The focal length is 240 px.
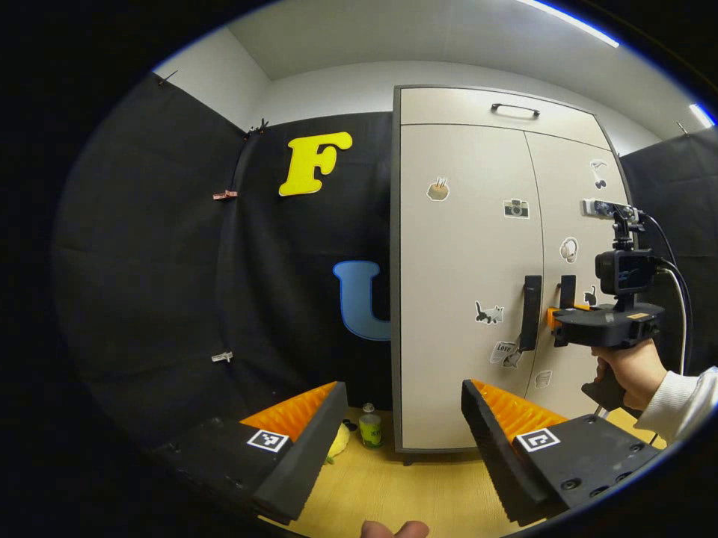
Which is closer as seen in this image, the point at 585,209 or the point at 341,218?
the point at 585,209

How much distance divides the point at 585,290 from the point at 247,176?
117.5 centimetres

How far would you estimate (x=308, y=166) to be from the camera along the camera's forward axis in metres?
0.858

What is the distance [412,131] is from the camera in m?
0.394

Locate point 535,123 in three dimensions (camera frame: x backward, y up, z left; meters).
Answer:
(-0.317, 0.366, -0.349)

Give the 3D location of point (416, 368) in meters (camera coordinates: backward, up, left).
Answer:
(-0.404, -0.210, -0.100)

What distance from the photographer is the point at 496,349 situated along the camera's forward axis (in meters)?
0.361

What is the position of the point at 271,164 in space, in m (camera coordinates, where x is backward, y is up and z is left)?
(-0.875, 0.482, 0.387)

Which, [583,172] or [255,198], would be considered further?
[255,198]

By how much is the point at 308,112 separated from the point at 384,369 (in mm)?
1295

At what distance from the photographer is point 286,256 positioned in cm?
88.2

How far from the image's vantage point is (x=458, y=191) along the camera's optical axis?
0.375 m

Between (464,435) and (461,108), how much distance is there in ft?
2.682

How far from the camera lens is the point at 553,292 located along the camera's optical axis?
1.061ft

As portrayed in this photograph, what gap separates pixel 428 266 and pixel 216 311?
806mm

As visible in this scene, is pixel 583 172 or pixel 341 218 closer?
pixel 583 172

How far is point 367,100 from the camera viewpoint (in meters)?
0.842

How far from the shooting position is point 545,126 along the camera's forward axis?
310 millimetres

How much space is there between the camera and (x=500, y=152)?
348 mm

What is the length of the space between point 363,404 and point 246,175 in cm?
118.8

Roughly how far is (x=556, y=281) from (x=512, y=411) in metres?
0.368
